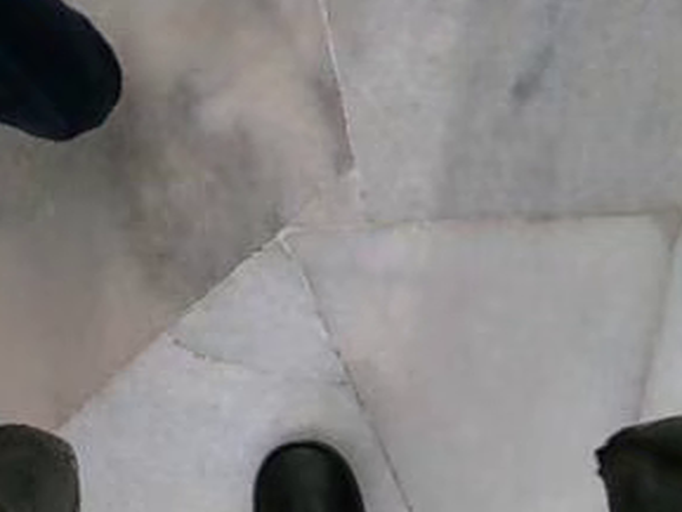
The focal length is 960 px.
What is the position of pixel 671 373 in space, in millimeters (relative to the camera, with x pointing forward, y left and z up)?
(615, -202, -74)

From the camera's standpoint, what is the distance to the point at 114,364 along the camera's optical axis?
0.62 metres

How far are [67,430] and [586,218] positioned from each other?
1.190 ft

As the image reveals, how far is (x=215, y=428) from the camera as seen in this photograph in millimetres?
617

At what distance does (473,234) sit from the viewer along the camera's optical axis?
0.62 meters

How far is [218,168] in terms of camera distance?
2.055ft

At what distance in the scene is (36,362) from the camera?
0.62 meters

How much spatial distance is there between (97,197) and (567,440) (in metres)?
0.34

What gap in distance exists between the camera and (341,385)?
616 millimetres

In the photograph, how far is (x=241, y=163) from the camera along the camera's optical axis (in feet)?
2.06

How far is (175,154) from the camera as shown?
0.63 metres

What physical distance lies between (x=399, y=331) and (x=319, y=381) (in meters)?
0.06

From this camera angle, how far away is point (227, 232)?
624 millimetres

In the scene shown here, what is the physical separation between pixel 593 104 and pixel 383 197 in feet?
0.46

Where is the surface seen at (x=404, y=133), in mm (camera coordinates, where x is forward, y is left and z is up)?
(625, -39, 77)

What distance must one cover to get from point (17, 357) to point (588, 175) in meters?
0.39

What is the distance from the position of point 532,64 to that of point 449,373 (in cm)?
19.9

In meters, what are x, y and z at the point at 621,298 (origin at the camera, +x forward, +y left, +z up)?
(0.618, -0.172, -0.028)
